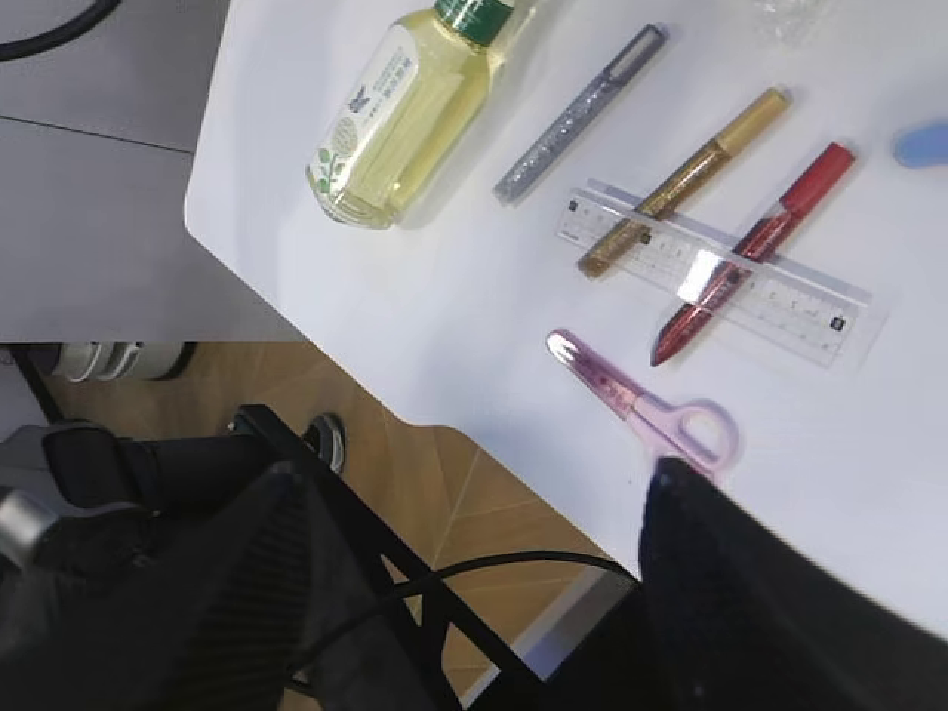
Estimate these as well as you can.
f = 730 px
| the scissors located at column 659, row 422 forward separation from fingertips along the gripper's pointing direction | 0.22 m |
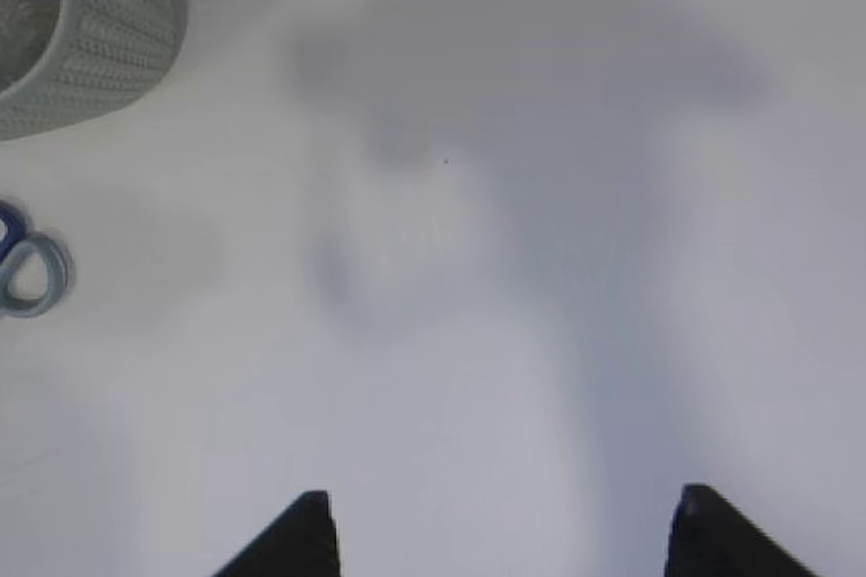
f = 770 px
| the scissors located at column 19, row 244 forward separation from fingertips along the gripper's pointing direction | 0.21 m |
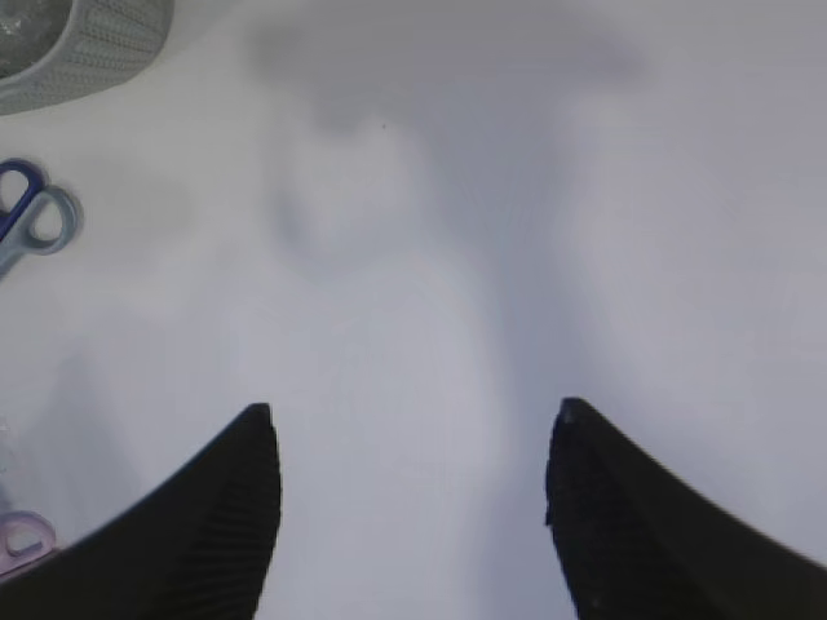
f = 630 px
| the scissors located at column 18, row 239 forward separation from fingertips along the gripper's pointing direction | 0.21 m |
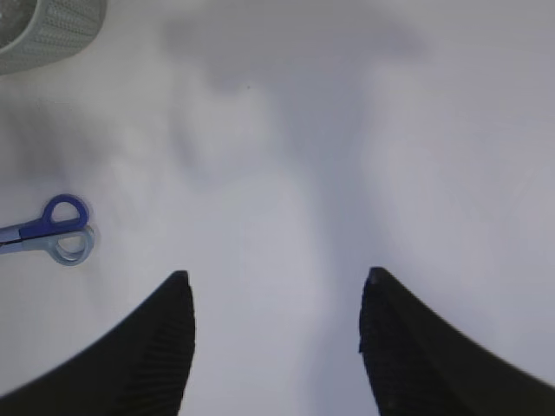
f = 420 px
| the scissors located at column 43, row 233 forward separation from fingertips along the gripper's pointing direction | 0.19 m |
